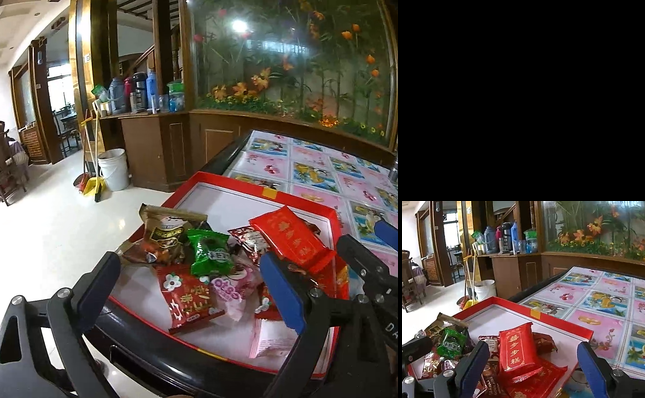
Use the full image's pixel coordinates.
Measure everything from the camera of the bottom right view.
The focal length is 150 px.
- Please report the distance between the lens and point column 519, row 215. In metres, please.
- 1.485 m
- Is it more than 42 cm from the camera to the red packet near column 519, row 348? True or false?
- false
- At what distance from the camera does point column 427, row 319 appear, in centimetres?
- 198.2 cm
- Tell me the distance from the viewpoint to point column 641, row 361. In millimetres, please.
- 176 mm
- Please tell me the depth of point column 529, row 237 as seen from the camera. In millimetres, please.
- 1480 mm
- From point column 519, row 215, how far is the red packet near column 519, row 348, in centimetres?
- 164.2 cm
